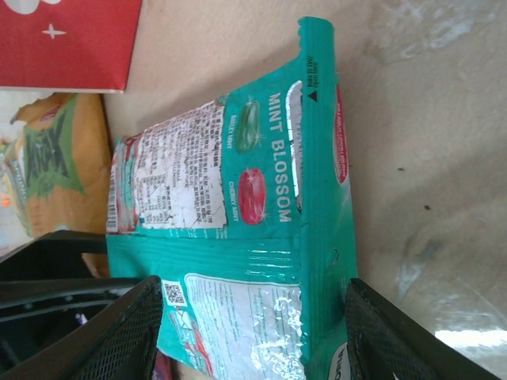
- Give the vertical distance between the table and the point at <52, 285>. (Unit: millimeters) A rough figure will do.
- 73 mm
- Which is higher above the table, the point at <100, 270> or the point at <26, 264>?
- The point at <26, 264>
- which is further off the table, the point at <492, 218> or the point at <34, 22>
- The point at <34, 22>
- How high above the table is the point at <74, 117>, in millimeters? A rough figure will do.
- 19 mm
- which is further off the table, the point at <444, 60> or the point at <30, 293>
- The point at <30, 293>
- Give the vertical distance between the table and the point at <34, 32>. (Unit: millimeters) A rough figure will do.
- 51 mm
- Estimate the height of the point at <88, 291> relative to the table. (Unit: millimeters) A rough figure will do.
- 62 mm
